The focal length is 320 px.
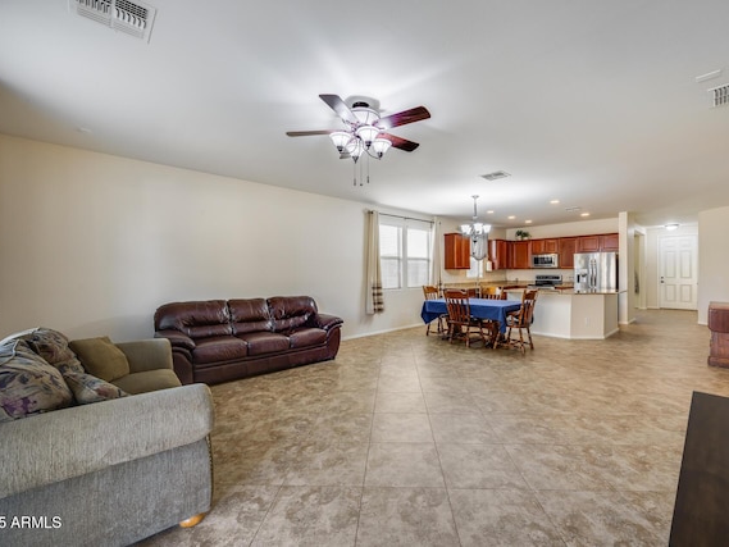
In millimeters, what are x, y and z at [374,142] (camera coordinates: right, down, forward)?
(94, -1045, 2557)

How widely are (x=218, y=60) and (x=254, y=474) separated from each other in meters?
2.66

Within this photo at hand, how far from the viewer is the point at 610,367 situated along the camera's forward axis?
4035mm

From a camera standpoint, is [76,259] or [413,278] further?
[413,278]

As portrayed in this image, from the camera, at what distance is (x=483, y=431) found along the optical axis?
251cm

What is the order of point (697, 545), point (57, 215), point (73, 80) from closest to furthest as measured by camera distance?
point (697, 545) → point (73, 80) → point (57, 215)

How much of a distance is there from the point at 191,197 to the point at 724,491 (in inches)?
202

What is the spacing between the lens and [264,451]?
2339 millimetres

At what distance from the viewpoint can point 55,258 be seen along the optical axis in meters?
3.65

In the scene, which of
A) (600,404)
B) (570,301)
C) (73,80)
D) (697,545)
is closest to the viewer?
(697,545)

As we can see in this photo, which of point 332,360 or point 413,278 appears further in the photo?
point 413,278

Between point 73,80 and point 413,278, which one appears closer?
point 73,80

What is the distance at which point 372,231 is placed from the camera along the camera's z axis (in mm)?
6304

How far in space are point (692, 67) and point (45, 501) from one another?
417cm

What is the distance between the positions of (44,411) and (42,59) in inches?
87.0

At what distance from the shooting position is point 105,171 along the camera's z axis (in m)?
3.89

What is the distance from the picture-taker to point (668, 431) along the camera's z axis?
238cm

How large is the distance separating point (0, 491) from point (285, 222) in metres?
4.36

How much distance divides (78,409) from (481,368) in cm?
390

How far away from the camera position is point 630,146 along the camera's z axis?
3233mm

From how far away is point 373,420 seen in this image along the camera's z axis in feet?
8.99

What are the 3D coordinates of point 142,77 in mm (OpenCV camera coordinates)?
(-1546, -1379, 2338)

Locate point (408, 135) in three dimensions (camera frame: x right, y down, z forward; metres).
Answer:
(0.44, -1.35, 3.09)
